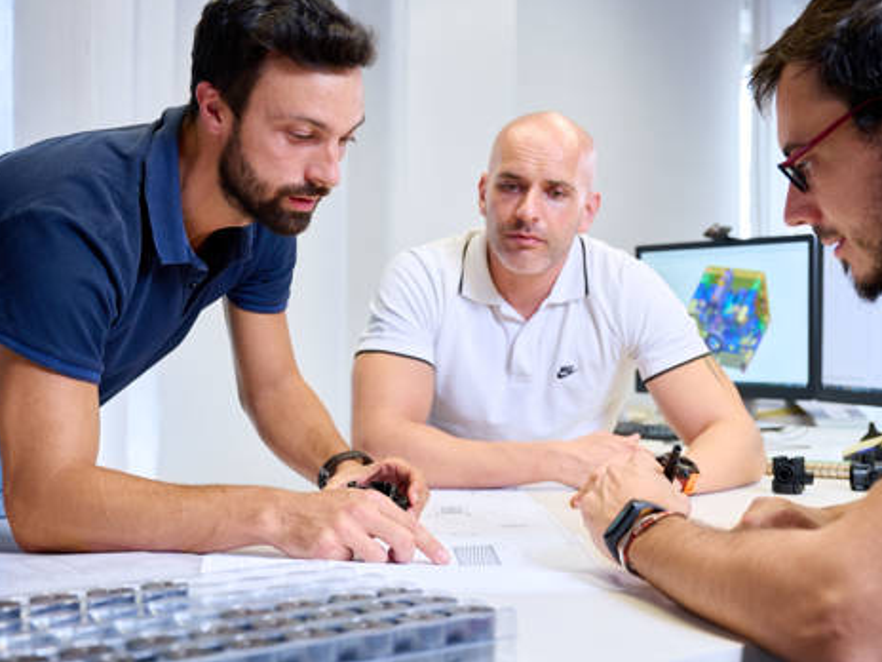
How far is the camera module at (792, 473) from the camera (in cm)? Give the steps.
Edges: (771, 475), (813, 475)
True span ≈ 5.4 cm
Apparent span = 813 − 771 = 42 px
Focal length ≈ 1300 px
Distance from the camera = focal length × true span / apparent span = 1300 × 5.4 / 42 = 167.1 cm
